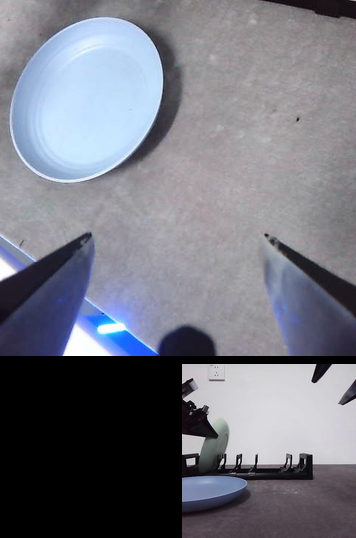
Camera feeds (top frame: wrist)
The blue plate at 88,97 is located 317 mm from the end effector's fingertips.
